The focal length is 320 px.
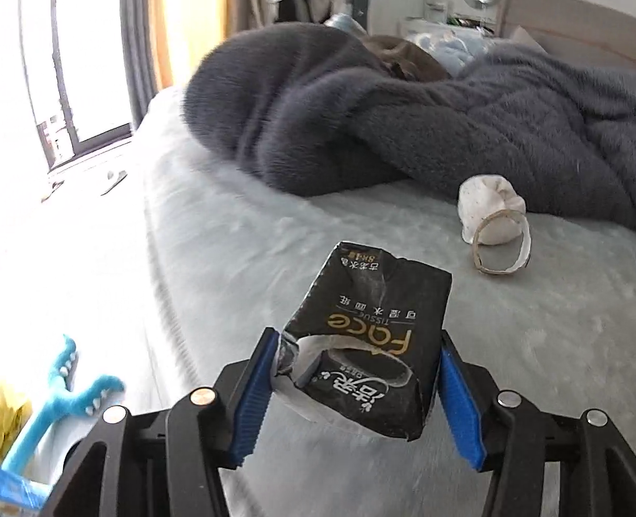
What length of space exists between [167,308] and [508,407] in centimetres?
22.1

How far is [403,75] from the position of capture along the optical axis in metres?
0.421

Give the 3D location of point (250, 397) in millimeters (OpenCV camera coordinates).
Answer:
(-20, 39, 84)

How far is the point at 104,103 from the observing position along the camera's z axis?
161.0cm

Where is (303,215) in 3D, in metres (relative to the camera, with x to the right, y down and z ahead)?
(-0.013, -0.037, 0.276)

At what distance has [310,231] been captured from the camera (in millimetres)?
256

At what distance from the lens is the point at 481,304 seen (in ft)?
0.627

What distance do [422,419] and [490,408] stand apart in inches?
1.04

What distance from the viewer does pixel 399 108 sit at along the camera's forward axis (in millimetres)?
253

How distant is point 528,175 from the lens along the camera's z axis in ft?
0.879

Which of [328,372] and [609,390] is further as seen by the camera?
[609,390]

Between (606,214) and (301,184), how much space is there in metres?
0.364

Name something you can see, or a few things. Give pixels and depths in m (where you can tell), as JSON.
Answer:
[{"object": "white wad", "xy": [488, 203], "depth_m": 0.224}, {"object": "black tissue pack", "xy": [373, 352], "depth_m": 0.104}, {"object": "cardboard ring", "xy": [502, 245]}]

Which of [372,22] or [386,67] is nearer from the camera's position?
[386,67]

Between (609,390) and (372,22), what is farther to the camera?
(372,22)

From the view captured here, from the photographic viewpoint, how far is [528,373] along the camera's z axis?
14.4 cm

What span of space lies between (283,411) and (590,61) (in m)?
1.959

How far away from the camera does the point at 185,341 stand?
192 millimetres
